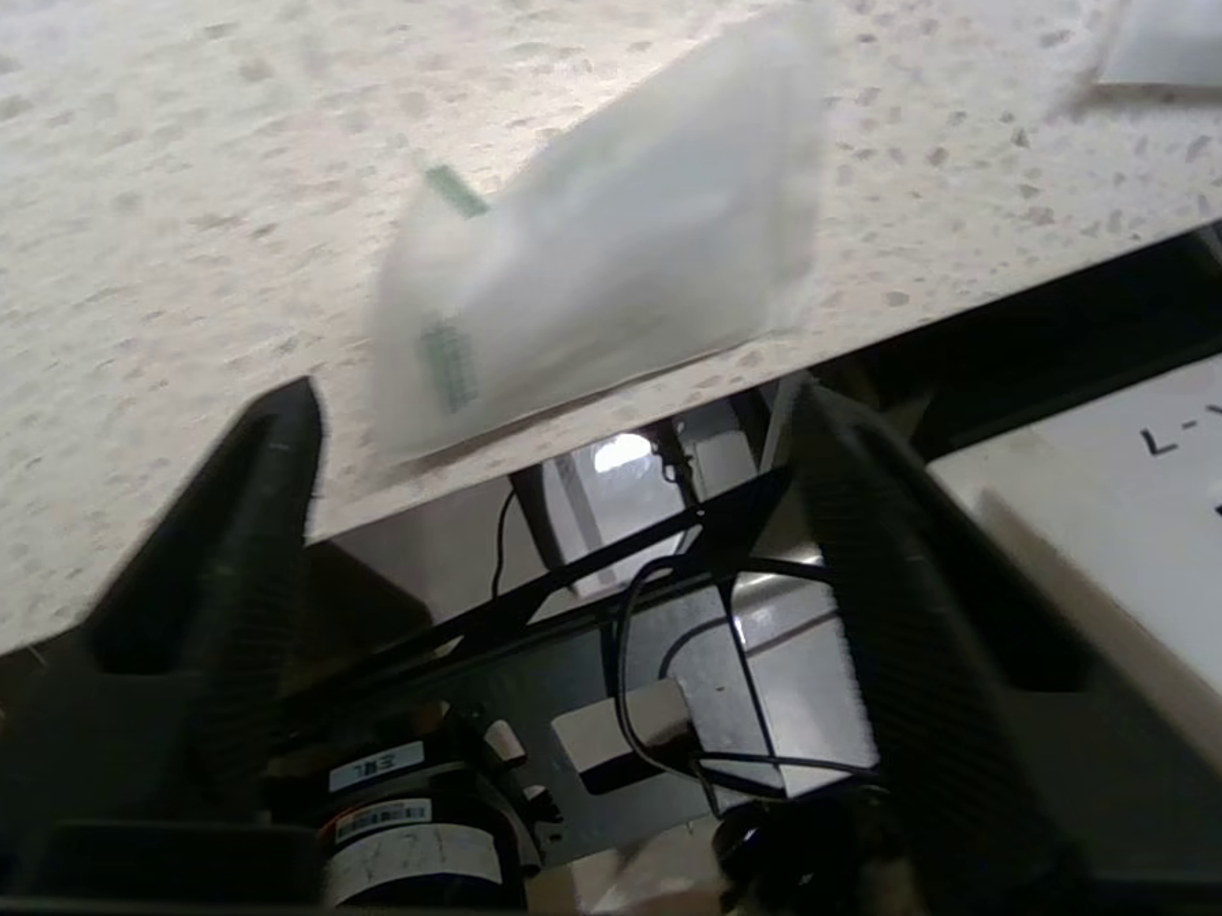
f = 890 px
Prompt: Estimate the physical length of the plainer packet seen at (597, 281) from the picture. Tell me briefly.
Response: Roughly 95 mm at its longest.

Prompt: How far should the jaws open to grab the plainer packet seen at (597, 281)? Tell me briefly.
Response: I'd say 52 mm.

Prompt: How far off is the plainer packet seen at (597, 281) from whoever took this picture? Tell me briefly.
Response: Somewhere near 172 mm.

